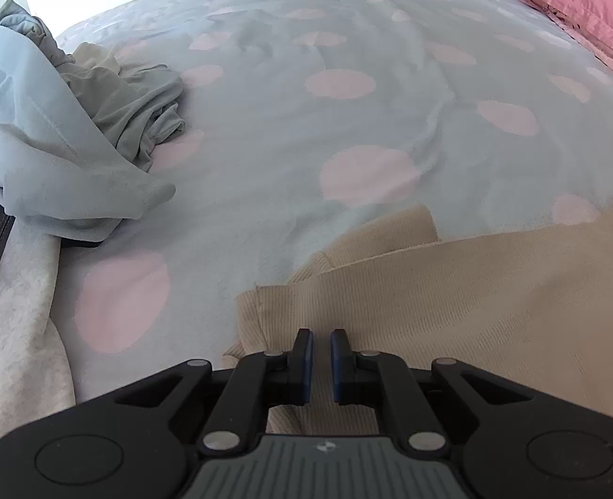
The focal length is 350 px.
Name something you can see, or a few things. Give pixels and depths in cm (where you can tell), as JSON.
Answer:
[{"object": "light grey garment", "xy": [0, 341]}, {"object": "beige ribbed garment", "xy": [488, 299], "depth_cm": 15.7}]

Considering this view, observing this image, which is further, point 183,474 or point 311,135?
point 311,135

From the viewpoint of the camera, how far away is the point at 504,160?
253 mm

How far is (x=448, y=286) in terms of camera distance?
16.3 cm

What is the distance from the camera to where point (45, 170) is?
15.9cm

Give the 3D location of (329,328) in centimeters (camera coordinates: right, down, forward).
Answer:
(1.0, 3.6, 15.5)

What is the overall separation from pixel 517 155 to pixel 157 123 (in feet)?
1.032

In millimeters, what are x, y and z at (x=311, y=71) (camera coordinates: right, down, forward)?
(4, -199, 355)

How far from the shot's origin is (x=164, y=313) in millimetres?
185

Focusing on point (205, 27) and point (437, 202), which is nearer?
point (437, 202)

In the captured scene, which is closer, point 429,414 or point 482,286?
point 429,414

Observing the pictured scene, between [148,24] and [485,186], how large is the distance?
756 millimetres

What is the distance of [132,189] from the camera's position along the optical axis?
185 millimetres

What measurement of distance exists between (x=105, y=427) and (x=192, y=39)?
0.579m

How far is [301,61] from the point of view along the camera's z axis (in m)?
0.374

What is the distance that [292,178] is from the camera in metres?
0.246

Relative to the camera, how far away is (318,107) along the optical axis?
0.305 metres

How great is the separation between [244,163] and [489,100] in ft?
0.863
